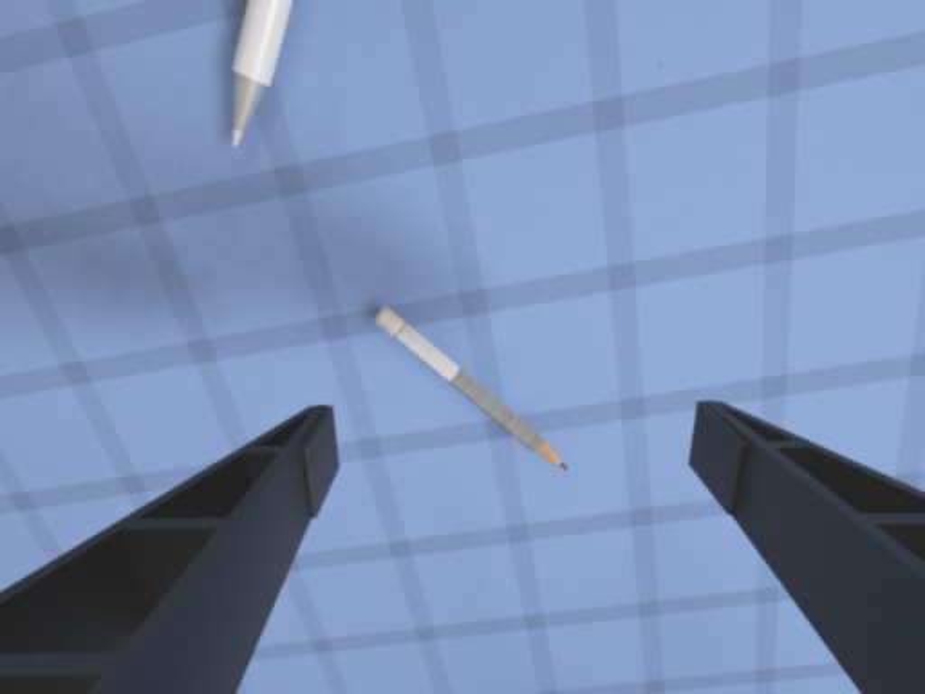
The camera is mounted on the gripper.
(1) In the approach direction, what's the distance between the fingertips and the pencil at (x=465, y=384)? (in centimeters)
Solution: 6.4 cm
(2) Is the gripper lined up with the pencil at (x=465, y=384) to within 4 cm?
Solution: yes
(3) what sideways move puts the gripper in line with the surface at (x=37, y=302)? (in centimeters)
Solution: left: 17.5 cm
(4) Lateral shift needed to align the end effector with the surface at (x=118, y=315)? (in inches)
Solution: left: 5.7 in
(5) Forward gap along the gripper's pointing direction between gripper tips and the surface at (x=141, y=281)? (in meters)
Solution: 0.071 m
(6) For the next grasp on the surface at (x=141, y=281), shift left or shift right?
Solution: left
